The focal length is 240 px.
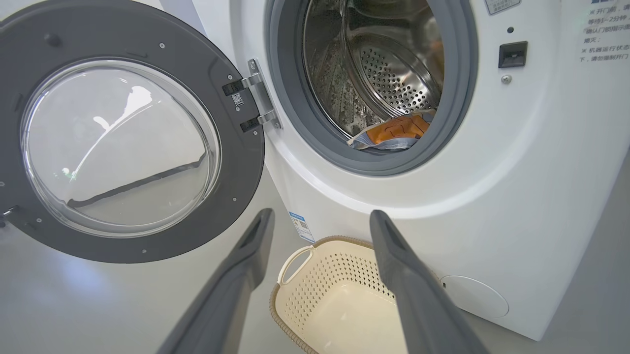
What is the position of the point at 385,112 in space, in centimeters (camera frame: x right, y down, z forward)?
(18.9, -16.3, 64.1)

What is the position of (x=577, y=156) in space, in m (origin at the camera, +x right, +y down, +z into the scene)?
(0.233, -0.015, 0.202)

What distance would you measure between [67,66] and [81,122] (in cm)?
8.2

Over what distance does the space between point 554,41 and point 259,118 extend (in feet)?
1.393

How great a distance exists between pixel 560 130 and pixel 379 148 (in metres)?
0.243

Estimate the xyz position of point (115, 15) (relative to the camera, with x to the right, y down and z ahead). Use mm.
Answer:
(-292, -232, 338)

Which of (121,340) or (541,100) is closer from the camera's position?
(541,100)

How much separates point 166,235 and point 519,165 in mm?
567

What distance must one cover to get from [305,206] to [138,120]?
15.02 inches

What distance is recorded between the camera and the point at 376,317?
0.495m

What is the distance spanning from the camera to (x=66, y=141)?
13.38 inches

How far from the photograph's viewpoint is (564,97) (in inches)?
7.42

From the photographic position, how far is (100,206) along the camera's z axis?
38.0 centimetres

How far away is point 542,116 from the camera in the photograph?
20.8 cm

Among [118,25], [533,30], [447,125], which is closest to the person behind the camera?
[533,30]

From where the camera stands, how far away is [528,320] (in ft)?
1.094

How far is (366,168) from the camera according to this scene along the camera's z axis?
0.416 meters

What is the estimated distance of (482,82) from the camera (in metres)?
0.238

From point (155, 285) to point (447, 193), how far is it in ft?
2.812

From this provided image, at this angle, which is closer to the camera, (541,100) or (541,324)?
(541,100)

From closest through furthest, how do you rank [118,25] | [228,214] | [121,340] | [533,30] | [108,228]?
[533,30]
[118,25]
[108,228]
[228,214]
[121,340]

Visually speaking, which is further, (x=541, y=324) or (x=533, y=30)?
(x=541, y=324)

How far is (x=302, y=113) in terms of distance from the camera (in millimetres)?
469
